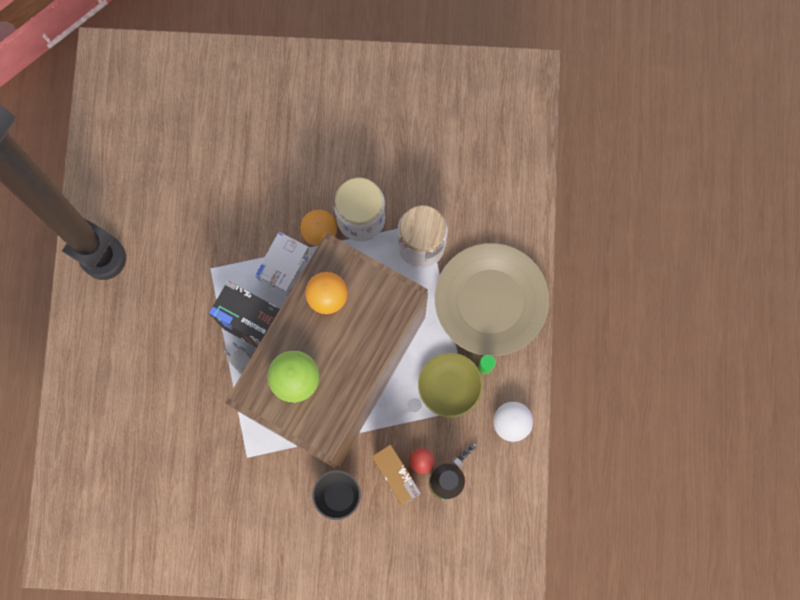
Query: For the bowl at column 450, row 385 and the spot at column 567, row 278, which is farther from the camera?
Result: The spot at column 567, row 278 is the farther one.
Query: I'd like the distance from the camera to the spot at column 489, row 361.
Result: It's about 2.02 meters away.
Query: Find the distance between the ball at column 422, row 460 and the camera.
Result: It's about 2.01 meters away.
